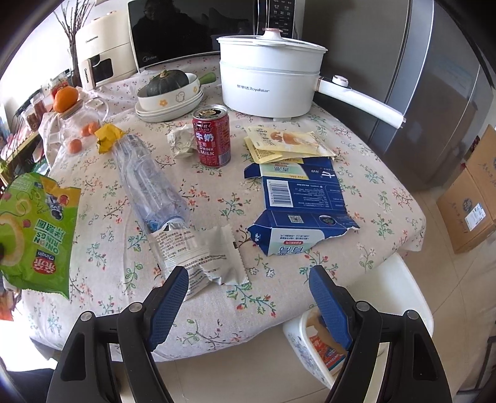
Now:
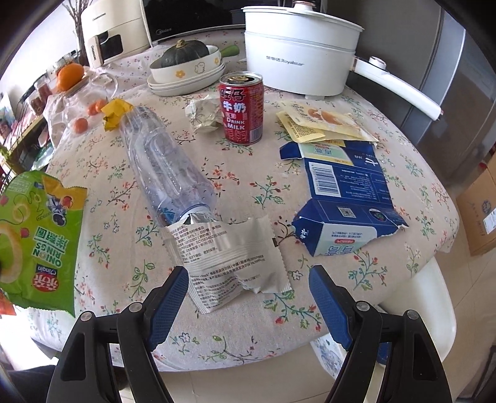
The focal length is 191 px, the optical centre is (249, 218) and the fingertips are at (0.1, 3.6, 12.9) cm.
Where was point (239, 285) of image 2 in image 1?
[205, 277]
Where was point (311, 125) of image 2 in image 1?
[269, 148]
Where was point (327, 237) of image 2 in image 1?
[276, 239]
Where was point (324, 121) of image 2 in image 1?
[283, 143]
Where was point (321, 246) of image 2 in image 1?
[272, 247]
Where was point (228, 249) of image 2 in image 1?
[195, 248]
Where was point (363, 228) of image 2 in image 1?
[310, 231]
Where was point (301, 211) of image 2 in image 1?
[257, 220]
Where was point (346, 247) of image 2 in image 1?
[296, 247]
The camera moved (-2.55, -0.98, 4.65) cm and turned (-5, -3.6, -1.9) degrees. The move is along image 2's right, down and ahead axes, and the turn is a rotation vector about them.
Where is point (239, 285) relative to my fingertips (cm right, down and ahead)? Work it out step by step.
Same point in image 1: (205, 277)
Lens distortion: small
Corrected for the turn = (205, 277) rotated by (5, 3.6, 1.9) degrees = (217, 257)
Disparity in y = 257 - 285 = -28 px
Pixels from centre = 257 - 218 = 39 px
Depth = (focal length * move down - pixels from centre * move ahead) / disparity = (191 * (-0.98) - 39 * 4.65) / (-28) = (-187.18 - 181.35) / (-28) = -368.53 / (-28) = 13.2 cm
Right of the camera: about -0.7 cm
Down from the camera: about 4.8 cm
Offset = (right, down, depth) - fingertips = (-0.7, 4.8, 13.2) - (0.1, 3.6, 12.9) = (-0.8, 1.2, 0.3) cm
Between the fingers? maybe
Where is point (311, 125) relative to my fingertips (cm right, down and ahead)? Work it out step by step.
Same point in image 1: (269, 148)
Lens distortion: too large to triangulate
Depth: about 19.7 cm
Right of the camera: about 7.3 cm
Down from the camera: about -10.9 cm
Offset = (right, down, depth) - fingertips = (7.3, -10.9, 19.7) - (0.1, 3.6, 12.9) = (7.2, -14.5, 6.8) cm
Between the fingers? no
